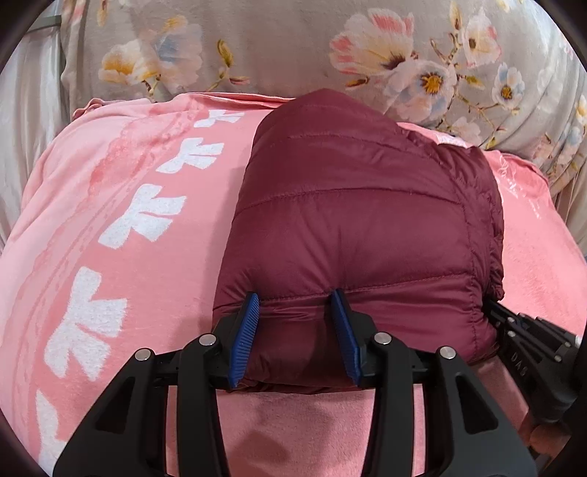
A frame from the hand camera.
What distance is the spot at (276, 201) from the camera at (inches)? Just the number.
5.1

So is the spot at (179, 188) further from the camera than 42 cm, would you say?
Nope.

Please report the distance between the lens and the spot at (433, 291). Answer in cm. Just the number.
10.7

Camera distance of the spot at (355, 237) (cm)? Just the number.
11.8

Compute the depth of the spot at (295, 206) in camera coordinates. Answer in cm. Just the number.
12.7

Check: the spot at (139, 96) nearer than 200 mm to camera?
Nope.

